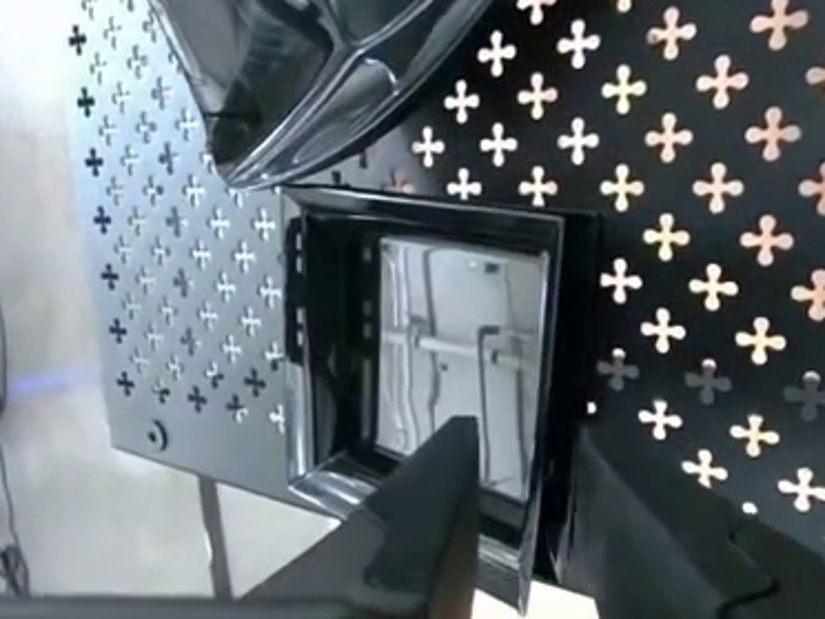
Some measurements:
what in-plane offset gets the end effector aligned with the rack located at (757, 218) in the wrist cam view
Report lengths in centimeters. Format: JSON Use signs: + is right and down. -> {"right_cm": 3.4, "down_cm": -3.4}
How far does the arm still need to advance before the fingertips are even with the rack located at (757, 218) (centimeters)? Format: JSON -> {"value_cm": 1.5}
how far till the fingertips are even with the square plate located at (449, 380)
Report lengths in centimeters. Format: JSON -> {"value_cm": 3.2}
